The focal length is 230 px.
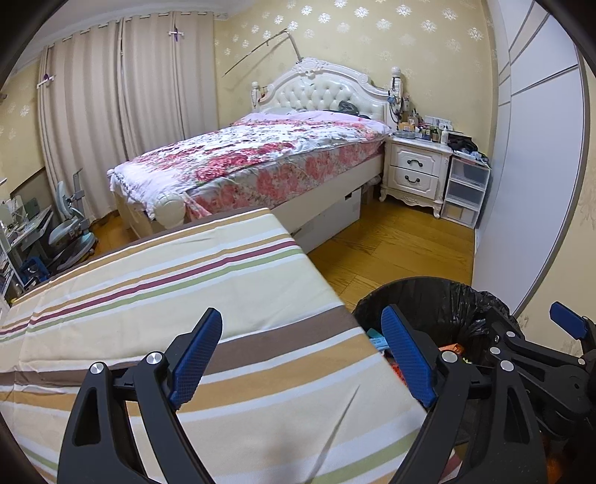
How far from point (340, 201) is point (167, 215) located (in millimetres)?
1025

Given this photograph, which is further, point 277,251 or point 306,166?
point 306,166

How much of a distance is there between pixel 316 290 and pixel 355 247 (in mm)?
1156

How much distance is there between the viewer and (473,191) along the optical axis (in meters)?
1.330

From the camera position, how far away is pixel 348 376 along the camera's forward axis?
158 millimetres

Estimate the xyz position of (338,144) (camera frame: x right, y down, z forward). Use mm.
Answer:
(198, -561, 1110)

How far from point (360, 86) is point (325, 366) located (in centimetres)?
230.7

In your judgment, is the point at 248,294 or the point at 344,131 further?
the point at 344,131

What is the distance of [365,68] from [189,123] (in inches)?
89.27

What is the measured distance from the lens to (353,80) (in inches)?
66.99

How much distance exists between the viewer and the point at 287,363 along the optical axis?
0.173 metres

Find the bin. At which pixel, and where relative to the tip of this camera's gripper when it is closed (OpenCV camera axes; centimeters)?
(436, 298), offset (22.1, 4.4, 19.3)

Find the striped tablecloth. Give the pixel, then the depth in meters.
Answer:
(167,283), 0.258 meters

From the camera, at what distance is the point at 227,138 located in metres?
1.318

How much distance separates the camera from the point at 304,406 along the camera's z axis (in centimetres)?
14.1

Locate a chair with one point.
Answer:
(70,227)

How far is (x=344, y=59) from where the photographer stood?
5.451 ft

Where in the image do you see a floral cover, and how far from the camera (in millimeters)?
(257,160), 784 millimeters

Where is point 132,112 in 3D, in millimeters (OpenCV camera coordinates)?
(-1977, -1612, 1744)

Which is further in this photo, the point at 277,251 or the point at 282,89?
the point at 282,89

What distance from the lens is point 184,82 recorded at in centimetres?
209.7

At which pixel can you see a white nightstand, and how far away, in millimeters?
[417,171], 1507 millimeters
